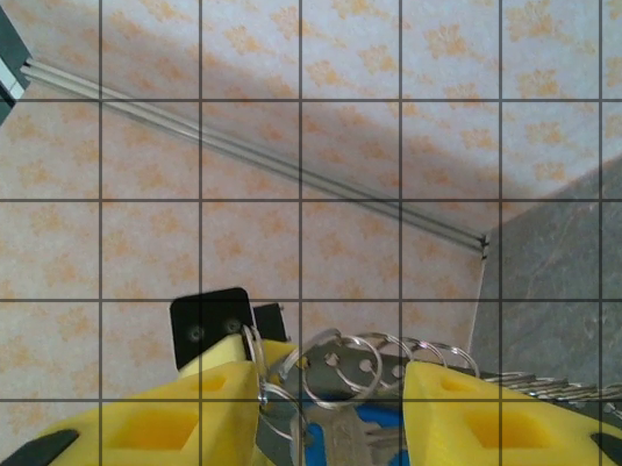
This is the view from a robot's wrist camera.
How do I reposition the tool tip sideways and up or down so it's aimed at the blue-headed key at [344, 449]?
right by 0.1 inches / down by 2.1 inches
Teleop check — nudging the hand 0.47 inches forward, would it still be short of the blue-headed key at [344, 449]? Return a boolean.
true
